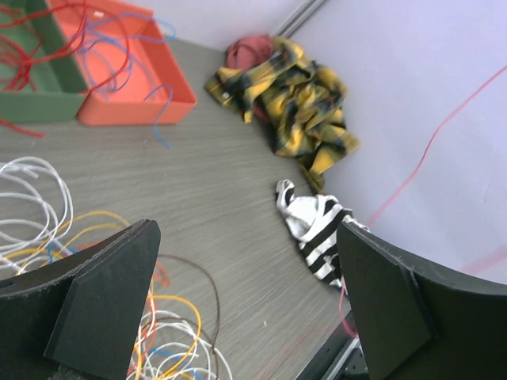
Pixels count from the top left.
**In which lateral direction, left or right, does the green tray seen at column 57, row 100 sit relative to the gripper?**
Left.

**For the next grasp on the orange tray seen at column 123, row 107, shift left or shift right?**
Left.

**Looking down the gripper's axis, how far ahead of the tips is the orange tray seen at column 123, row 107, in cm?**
28.5 cm.

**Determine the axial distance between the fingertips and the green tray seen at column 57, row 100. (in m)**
0.235 m.

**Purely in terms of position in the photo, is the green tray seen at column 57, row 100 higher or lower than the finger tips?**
Higher.

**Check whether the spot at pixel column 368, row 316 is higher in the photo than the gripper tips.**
No.

